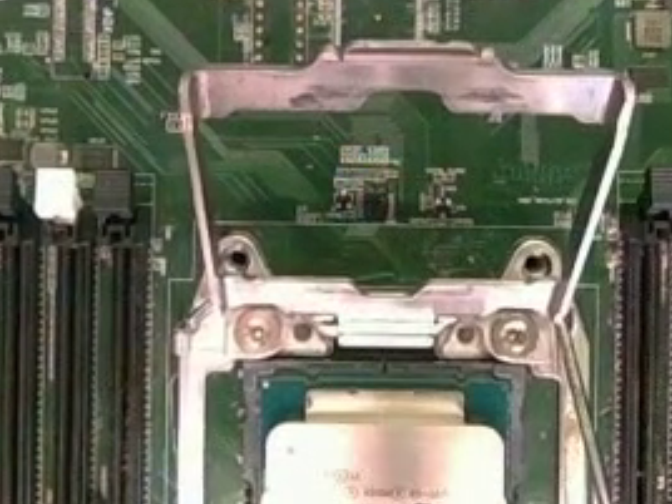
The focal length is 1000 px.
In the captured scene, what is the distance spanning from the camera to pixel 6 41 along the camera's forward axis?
0.18m

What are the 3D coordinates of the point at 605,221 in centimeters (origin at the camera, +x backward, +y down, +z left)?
(-18.5, -0.6, -5.0)

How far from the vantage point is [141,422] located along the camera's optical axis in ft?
0.61

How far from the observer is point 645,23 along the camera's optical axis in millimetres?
183

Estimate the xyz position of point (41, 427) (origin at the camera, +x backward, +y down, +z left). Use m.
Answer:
(-0.189, 0.033, 0.055)

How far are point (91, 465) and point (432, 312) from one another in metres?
0.07

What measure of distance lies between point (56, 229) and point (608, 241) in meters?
0.10

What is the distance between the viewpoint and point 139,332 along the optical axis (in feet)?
0.61

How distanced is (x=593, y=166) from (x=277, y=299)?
0.208 feet

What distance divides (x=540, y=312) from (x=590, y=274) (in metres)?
0.01

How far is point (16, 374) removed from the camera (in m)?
0.19

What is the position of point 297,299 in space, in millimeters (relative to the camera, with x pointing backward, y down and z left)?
(-183, 8, 7)

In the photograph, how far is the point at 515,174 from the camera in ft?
0.61

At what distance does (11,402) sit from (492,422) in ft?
0.29

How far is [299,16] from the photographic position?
0.18 m

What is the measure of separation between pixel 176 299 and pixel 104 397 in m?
0.02

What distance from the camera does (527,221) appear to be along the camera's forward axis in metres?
0.19

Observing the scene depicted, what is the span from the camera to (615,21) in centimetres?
18.4
